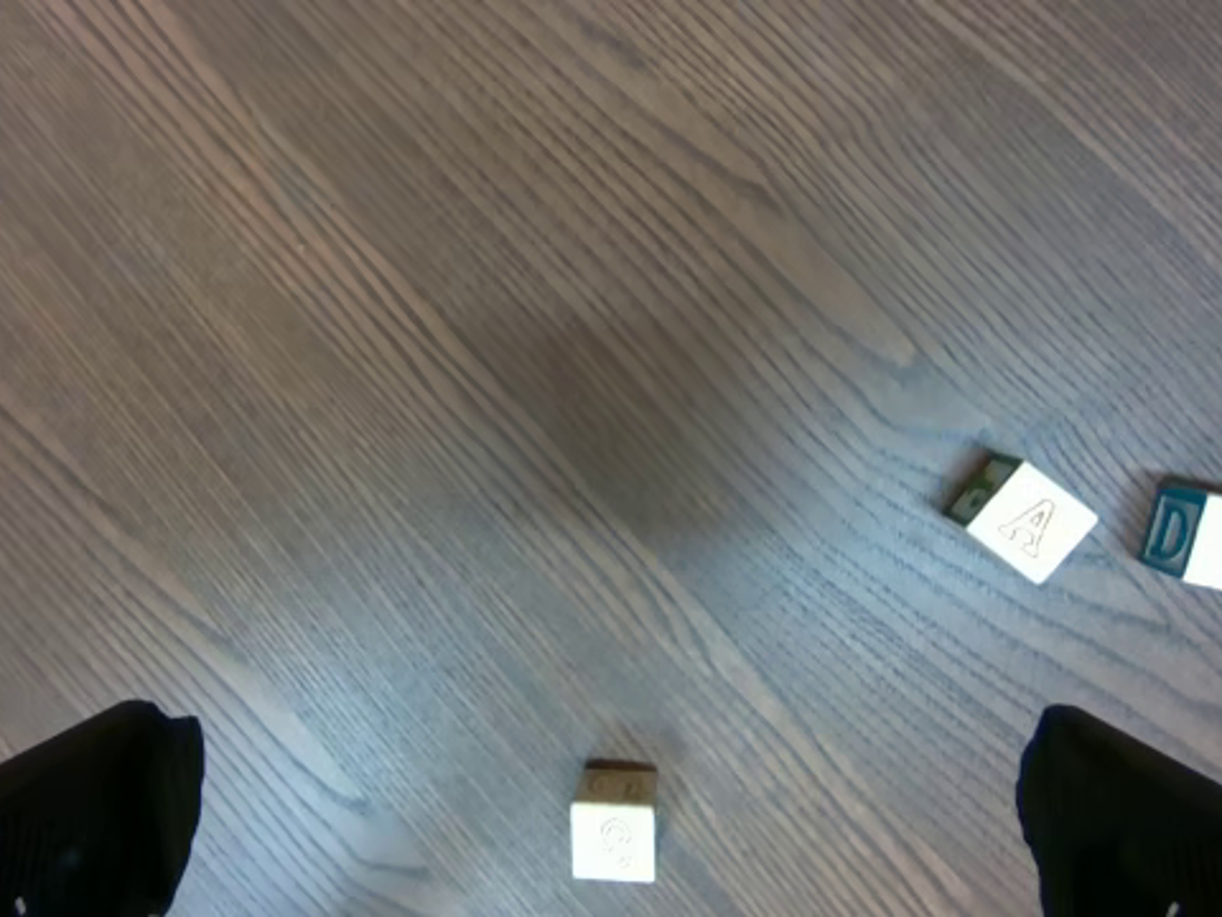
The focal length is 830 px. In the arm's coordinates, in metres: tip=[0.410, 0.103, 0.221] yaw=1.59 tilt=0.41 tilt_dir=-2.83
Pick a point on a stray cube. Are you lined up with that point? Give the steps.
Stray cube: at (612, 811)
Going straight down, the gripper lands at: (651, 511)
Error right in the picture ~ -0.012 m
Error up in the picture ~ -0.107 m
Picture right, in the arm's axes = (cos(yaw), sin(yaw)) = (cos(1.59), sin(1.59)) = (-0.019, 1.000)
Picture up, in the arm's axes = (-sin(yaw), cos(yaw)) = (-1.000, -0.019)
Move = error right * picture right + error up * picture up = -0.012 * (-0.019, 1.000) + (-0.107) * (-1.000, -0.019) = (0.107, -0.010) m
New position = tip + move = (0.410, 0.103) + (0.107, -0.010) = (0.517, 0.093) m
Distance to move = sqrt(0.107**2 + (-0.010)**2) = 0.107 m
Lined up (within 0.02 m)? 0.107 >= 0.02, so no
